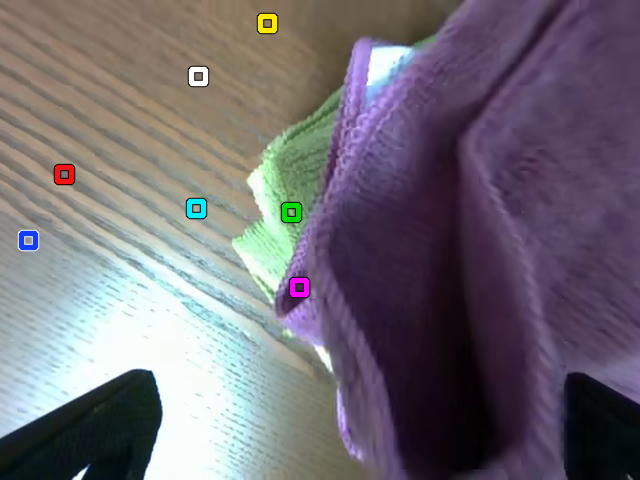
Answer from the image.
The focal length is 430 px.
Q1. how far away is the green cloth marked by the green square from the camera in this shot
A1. ~16.4 cm

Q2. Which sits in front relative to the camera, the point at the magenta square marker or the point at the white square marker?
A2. the point at the magenta square marker

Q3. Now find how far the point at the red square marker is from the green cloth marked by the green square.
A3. ~12.0 cm

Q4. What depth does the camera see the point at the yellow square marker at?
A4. ~20.6 cm

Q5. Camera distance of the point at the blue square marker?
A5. ~21.4 cm

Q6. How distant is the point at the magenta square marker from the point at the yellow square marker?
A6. ~13.3 cm

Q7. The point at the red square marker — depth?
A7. ~21.1 cm

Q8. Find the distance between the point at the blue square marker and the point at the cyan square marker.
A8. ~7.9 cm

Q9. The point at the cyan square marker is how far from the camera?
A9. ~21.6 cm

